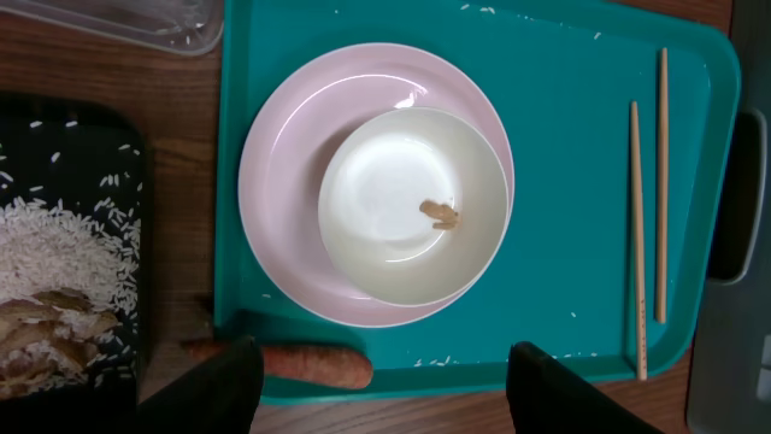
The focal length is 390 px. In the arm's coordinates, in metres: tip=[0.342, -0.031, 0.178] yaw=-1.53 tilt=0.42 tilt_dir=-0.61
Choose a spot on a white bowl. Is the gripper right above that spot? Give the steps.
White bowl: pixel (416, 157)
Going straight down, the gripper lands at: (321, 243)
Error right in the picture ≈ 0.069 m
Error up in the picture ≈ 0.052 m
Picture right, in the arm's axes = (cos(yaw), sin(yaw)) = (cos(-1.53), sin(-1.53)) = (0.041, -0.999)
Picture up, in the arm's axes = (-sin(yaw), cos(yaw)) = (0.999, 0.041)
Move = error right * picture right + error up * picture up = 0.069 * (0.041, -0.999) + 0.052 * (0.999, 0.041) = (0.055, -0.067) m
Goal = tip + move = (0.342, -0.031) + (0.055, -0.067) = (0.397, -0.098) m
Length of the move = sqrt(0.055^2 + (-0.067)^2) = 0.087 m
Lined up (within 0.02 m)? 0.087 >= 0.02, so no
